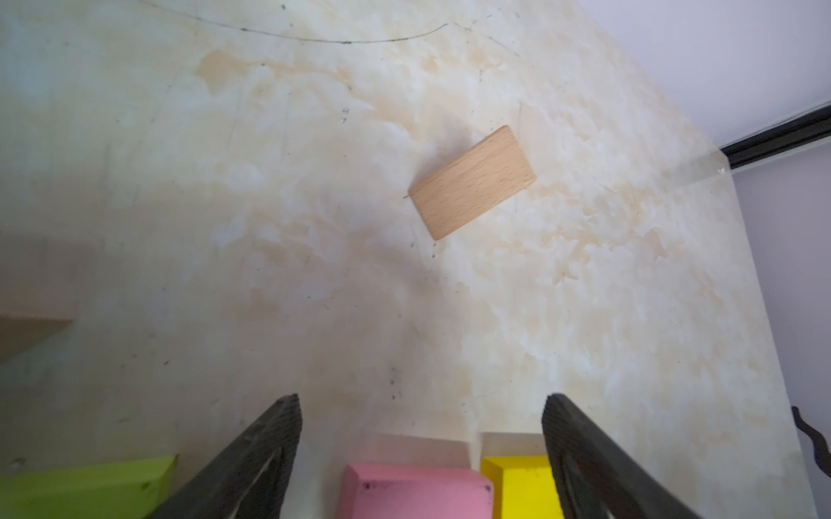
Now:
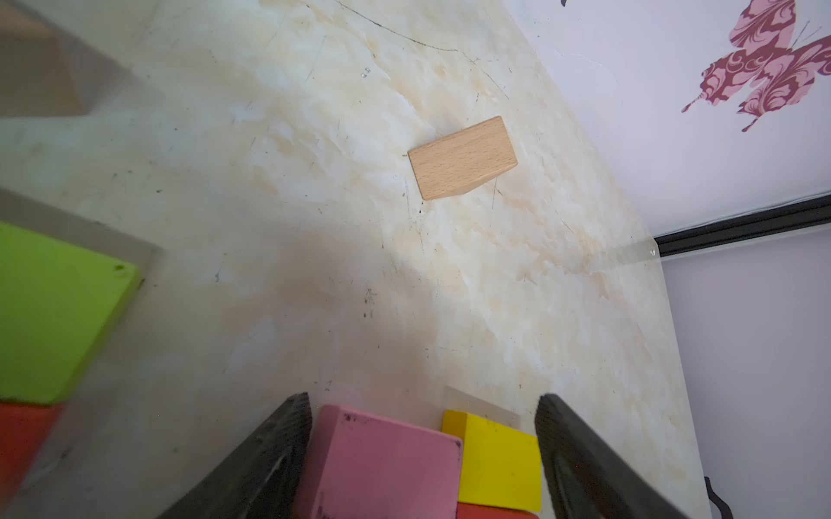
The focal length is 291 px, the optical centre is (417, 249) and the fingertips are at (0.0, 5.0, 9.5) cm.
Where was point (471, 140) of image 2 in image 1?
[477, 163]
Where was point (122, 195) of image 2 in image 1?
[134, 383]
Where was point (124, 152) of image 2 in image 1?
[123, 339]
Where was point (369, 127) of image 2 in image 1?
[361, 182]
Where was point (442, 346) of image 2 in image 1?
[479, 394]
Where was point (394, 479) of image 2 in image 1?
out of view
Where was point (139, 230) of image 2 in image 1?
[159, 410]
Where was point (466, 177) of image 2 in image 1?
[479, 206]
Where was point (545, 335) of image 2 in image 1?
[592, 333]
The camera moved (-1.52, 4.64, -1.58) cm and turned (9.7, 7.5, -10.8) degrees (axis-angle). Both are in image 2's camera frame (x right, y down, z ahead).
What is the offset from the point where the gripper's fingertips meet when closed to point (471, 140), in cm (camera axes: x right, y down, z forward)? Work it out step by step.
In image 1: (477, 163)
Lens distortion: small
With the camera's turn undone = (477, 163) rotated by (-9.7, -7.5, 10.8) degrees = (447, 224)
Shift in y = 224 − 140 = 84 px
Pixels from centre = 224 − 249 = -25 px
Depth = (focal length × move down − pixels from centre × move ahead) ÷ shift = (291 × 4.64 − (-25) × (-1.58)) ÷ 84 = (1350.24 − 39.5) ÷ 84 = 1310.74 ÷ 84 = 15.6 cm
Right of the camera ≈ 2.9 cm
Down from the camera ≈ -5.5 cm
From the fingertips = (right, down, depth) − fingertips = (2.9, -5.5, 15.6) − (0.0, 5.0, 9.5) = (2.9, -10.5, 6.1) cm
Would the fingertips close on that exact spot? no
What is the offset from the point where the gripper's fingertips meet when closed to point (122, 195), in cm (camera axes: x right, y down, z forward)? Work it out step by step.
In image 1: (134, 383)
Lens distortion: small
With the camera's turn undone = (134, 383) rotated by (-9.7, -7.5, 10.8) degrees = (-18, 401)
Shift in y = 401 − 195 = 206 px
Pixels from centre = 401 − 249 = 152 px
Depth = (focal length × move down − pixels from centre × move ahead) ÷ shift = (291 × 4.64 − 152 × (-1.58)) ÷ 206 = (1350.24 − (-240.16)) ÷ 206 = 1590.4 ÷ 206 = 7.7 cm
Right of the camera ≈ -7.9 cm
Down from the camera ≈ -1.3 cm
From the fingertips = (right, down, depth) − fingertips = (-7.9, -1.3, 7.7) − (0.0, 5.0, 9.5) = (-7.9, -6.3, -1.8) cm
Would the fingertips close on that exact spot? no
